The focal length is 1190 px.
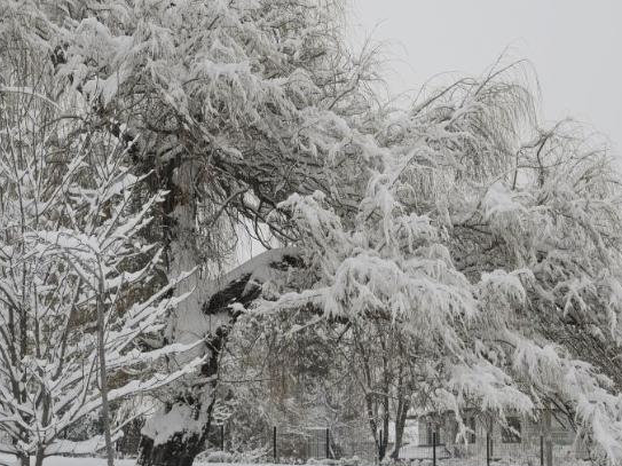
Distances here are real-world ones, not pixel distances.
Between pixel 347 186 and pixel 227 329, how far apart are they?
241cm

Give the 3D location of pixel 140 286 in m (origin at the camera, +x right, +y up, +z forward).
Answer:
(-1.90, -0.60, 13.18)

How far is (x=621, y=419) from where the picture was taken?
13.6 m

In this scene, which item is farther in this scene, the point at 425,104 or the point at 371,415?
the point at 371,415

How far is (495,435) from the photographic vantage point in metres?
29.9

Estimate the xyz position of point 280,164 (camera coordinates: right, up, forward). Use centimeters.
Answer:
(-38, 85, 1460)

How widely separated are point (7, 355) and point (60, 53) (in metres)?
5.53

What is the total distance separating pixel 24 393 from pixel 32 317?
91 cm

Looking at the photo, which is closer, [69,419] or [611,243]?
[69,419]

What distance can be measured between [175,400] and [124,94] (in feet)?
13.4

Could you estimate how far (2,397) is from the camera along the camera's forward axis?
907 cm

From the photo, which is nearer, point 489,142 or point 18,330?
point 18,330

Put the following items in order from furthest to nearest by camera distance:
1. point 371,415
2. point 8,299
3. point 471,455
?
point 471,455, point 371,415, point 8,299

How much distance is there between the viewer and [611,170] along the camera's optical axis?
15.5m

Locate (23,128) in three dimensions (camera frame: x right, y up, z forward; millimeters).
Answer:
(-2508, 909, 10244)

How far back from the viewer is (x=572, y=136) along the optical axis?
1556 centimetres

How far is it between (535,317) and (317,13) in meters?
4.88

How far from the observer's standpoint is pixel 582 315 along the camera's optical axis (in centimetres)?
1526

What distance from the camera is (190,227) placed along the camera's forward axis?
48.8ft

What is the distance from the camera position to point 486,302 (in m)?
13.9

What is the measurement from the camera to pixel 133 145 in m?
14.3

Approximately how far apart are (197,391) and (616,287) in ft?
17.5

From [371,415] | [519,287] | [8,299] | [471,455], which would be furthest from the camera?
[471,455]
